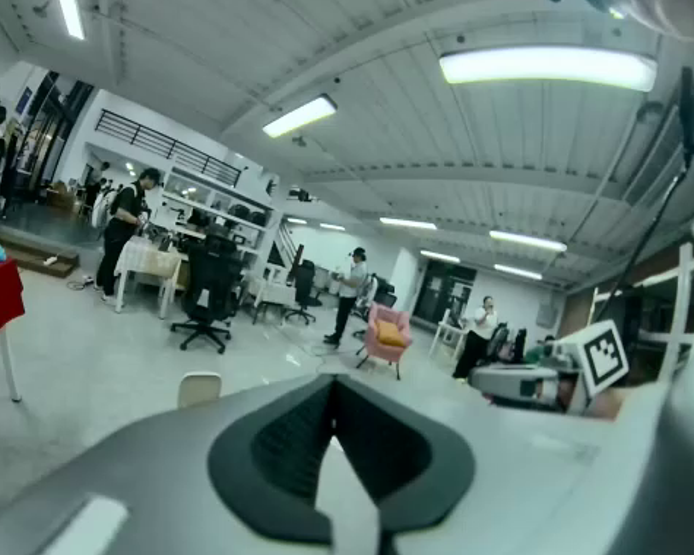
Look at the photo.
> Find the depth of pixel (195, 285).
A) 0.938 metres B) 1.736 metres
B) 1.736 metres
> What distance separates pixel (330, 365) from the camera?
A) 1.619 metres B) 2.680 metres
B) 2.680 metres
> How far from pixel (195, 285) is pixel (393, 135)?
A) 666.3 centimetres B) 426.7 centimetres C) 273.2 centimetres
C) 273.2 centimetres
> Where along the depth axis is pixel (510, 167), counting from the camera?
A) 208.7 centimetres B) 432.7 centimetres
A) 208.7 centimetres
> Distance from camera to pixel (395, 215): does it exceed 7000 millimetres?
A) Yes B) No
B) No
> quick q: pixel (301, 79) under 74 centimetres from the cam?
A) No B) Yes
A) No
